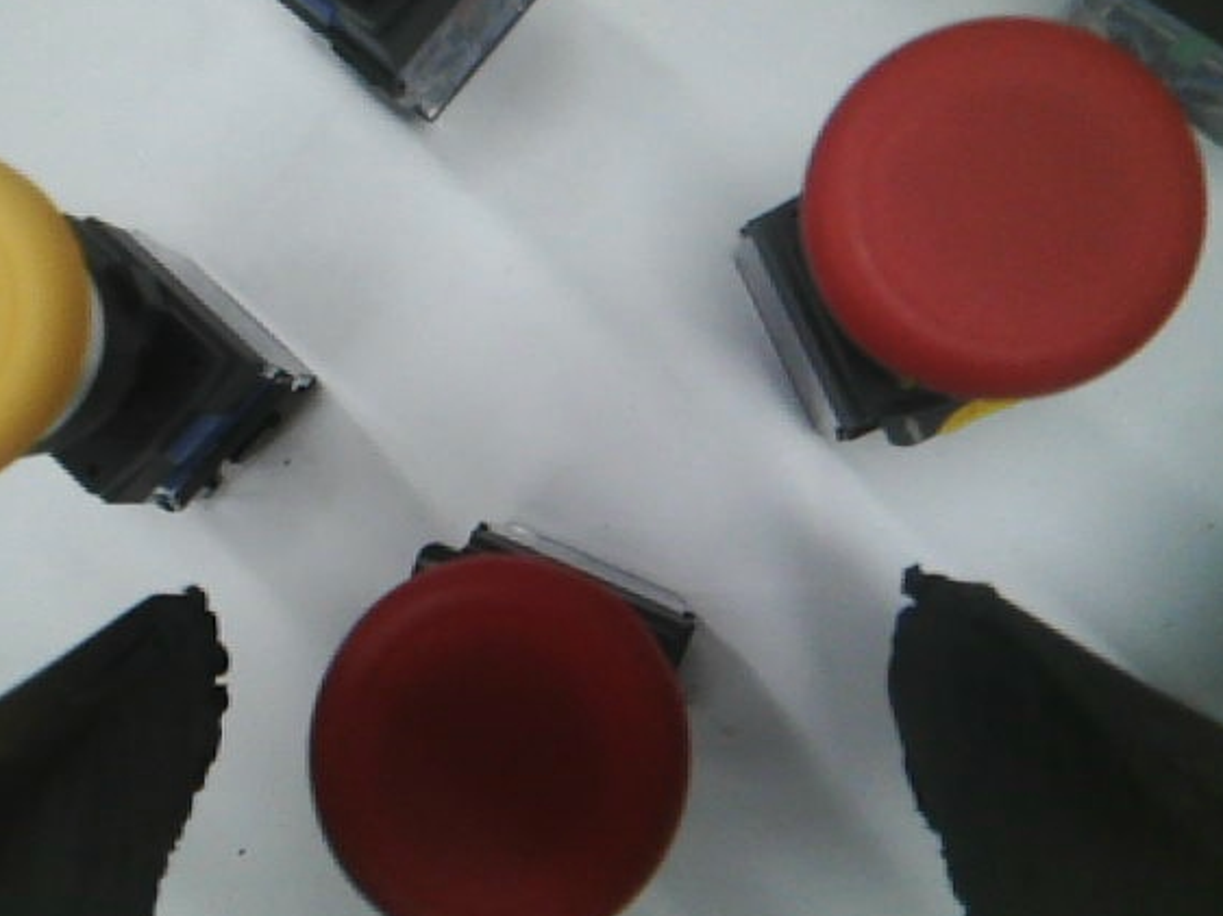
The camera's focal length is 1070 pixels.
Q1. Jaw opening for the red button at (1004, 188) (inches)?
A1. ~1.5 in

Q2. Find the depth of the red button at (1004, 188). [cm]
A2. ~10.5 cm

